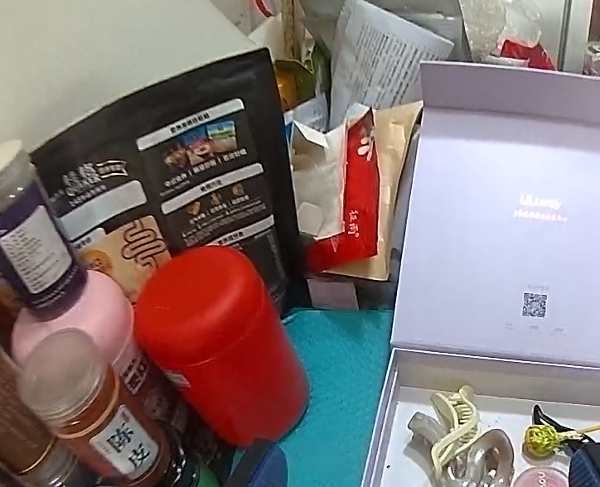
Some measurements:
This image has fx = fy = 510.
How far would I have to move to get from pixel x=450, y=29 to pixel x=26, y=33 in a straight line in centimetres?
Answer:
Approx. 43.4 centimetres.
Which of these two is further from the camera: pixel x=154, y=401, pixel x=450, y=29?
Answer:
Pixel x=450, y=29.
Work out how far pixel x=558, y=184 is from pixel x=220, y=421. Answer in centimetres.
Answer:
Approx. 34.4 centimetres.
